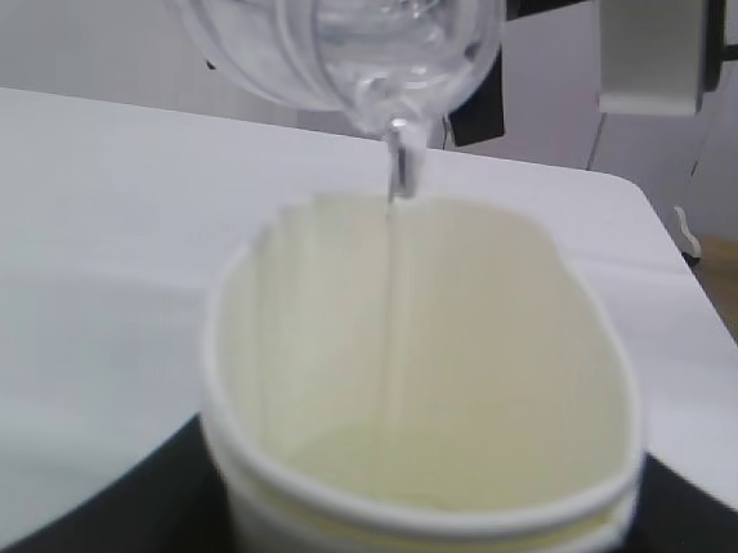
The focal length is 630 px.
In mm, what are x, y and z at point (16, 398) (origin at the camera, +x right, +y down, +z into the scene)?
(-132, 45, 244)

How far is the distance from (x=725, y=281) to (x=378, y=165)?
1300mm

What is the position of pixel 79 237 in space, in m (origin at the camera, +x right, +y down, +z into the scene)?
(-0.156, -0.021, 0.347)

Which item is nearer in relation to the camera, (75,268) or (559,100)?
(75,268)

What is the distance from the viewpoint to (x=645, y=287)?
35.3 cm

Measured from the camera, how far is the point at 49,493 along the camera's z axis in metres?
0.210

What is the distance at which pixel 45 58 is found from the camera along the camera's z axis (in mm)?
647

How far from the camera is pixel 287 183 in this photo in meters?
0.432

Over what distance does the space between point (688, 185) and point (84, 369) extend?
1550 millimetres

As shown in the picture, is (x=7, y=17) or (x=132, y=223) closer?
(x=132, y=223)

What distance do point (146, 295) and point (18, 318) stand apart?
53 millimetres

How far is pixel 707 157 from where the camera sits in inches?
57.85

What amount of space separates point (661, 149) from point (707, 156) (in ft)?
0.367

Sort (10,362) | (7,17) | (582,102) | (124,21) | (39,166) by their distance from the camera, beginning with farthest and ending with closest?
(582,102)
(124,21)
(7,17)
(39,166)
(10,362)

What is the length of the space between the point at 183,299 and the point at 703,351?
0.824 ft

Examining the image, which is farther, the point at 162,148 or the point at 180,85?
the point at 180,85

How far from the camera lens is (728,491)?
0.231 meters

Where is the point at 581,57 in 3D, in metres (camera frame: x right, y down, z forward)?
(0.458, -0.473, 1.346)

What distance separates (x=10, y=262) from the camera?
12.60 inches

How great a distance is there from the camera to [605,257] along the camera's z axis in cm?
37.9

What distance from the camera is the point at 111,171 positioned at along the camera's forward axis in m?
0.422

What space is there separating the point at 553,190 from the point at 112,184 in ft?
0.993

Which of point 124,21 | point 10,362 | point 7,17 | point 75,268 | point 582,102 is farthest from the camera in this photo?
point 582,102
